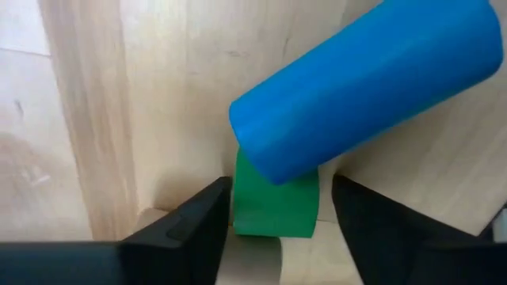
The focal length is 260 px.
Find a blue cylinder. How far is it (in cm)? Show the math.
Pixel: (364, 87)
Edge pixels: (342, 29), (392, 126)
Span in the image = √((392 − 342)² + (126 − 29)²) = 109 px
Physical span ≈ 2.6 cm
Depth = focal length × physical span / span in the image = 260 × 2.6 / 109 = 6.2 cm
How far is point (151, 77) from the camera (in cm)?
8.6
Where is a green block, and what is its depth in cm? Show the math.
Pixel: (272, 210)
Edge pixels: (233, 190), (319, 197)
Span in the image = √((319 − 233)² + (197 − 190)²) = 86 px
Physical span ≈ 2.7 cm
Depth = focal length × physical span / span in the image = 260 × 2.7 / 86 = 8.2 cm
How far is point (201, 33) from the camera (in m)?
0.08
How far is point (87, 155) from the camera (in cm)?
10.5
